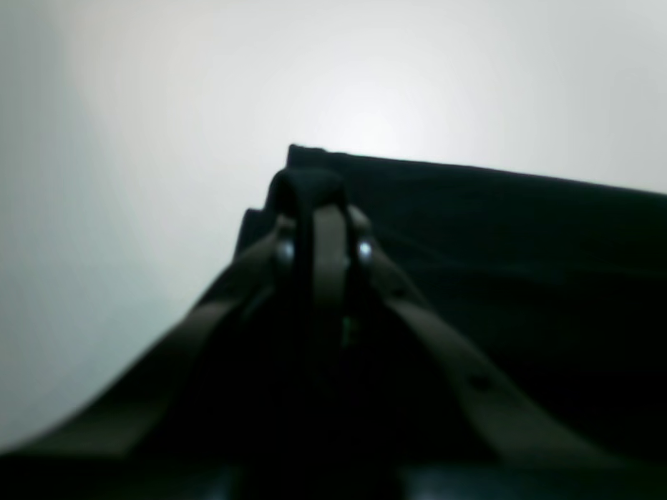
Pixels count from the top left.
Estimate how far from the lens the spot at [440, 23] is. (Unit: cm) 24.2 centimeters
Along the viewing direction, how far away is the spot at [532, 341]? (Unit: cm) 18.8 centimeters
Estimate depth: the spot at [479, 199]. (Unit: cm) 21.2 centimeters
